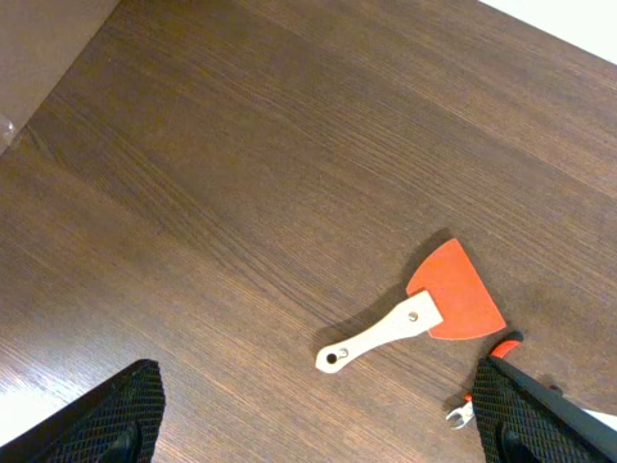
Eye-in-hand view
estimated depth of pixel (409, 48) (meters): 0.484
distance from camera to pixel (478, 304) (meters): 0.408
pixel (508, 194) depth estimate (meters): 0.439
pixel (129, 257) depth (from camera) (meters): 0.452
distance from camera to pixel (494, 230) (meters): 0.432
